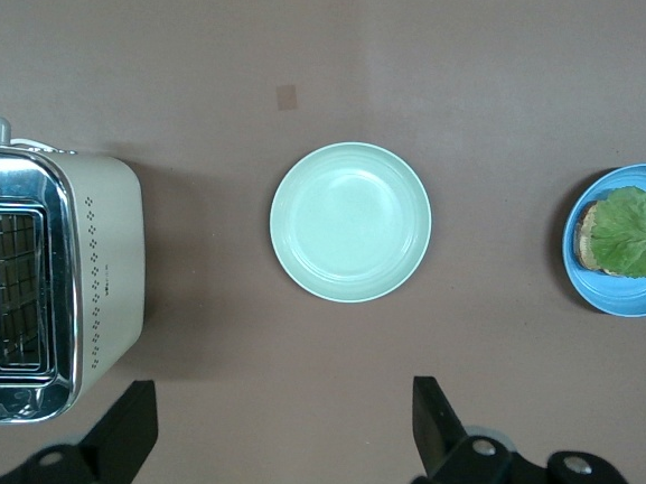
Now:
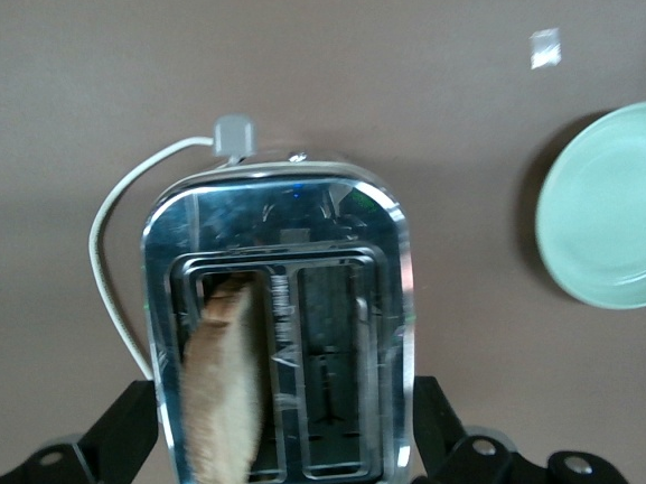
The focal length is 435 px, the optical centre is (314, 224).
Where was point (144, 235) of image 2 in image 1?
out of view
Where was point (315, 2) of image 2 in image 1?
[115, 48]
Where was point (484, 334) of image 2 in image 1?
[241, 315]
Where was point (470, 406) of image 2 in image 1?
[231, 376]
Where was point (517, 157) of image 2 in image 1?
[266, 175]
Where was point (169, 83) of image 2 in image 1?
[5, 95]
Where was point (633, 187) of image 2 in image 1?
[355, 207]
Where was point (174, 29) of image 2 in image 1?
[11, 57]
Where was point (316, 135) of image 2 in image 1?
[112, 144]
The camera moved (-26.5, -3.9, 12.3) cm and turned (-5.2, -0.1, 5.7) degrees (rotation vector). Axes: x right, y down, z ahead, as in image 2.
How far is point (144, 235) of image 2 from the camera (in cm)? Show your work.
Match in image 1: out of view, so can't triangulate
Depth by eye ≈ 23.6 cm
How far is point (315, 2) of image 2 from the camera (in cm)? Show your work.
Match in image 1: (115, 48)
Lens distortion: small
Without the rotation = (115, 48) rotated by (5.2, 0.1, -5.7) degrees = (89, 22)
Shift in x = 89 - 315 = -226 px
Pixels from centre = 89 - 314 = -225 px
Depth = (focal length × move right - pixels from centre × move ahead) / shift = (435 × (-26.5) - (-225) × 12.3) / (-226) = (-11527.5 - (-2767.5)) / (-226) = -8760 / (-226) = 38.8 cm
